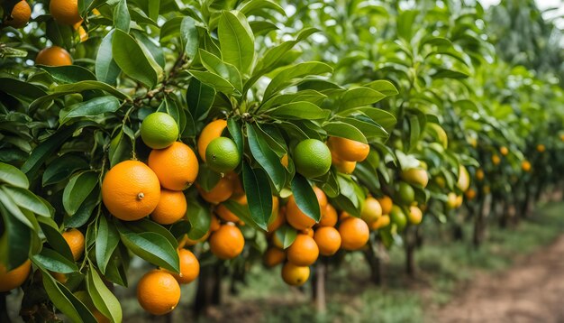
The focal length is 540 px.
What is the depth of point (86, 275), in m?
0.662
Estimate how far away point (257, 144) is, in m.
0.703
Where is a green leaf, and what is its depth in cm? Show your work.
Location: (258, 195)
Edge pixels: (246, 162), (265, 229)
Apparent size = √((265 - 246)² + (229 - 162)²) = 70 px
True size ≈ 9.3 cm
Distance = focal length × true size / apparent size = 540 × 9.3 / 70 = 71.7 cm
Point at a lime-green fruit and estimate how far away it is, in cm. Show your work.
Location: (312, 158)
Edge pixels: (304, 140), (320, 175)
Apparent size = √((320 - 304)² + (175 - 140)²) = 38 px
True size ≈ 5.0 cm
Distance = focal length × true size / apparent size = 540 × 5.0 / 38 = 71.1 cm
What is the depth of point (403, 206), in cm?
99.6
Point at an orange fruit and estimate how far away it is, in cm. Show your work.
Location: (131, 190)
Edge pixels: (129, 161), (131, 220)
Apparent size = √((131 - 129)² + (220 - 161)²) = 59 px
True size ≈ 7.3 cm
Distance = focal length × true size / apparent size = 540 × 7.3 / 59 = 66.8 cm
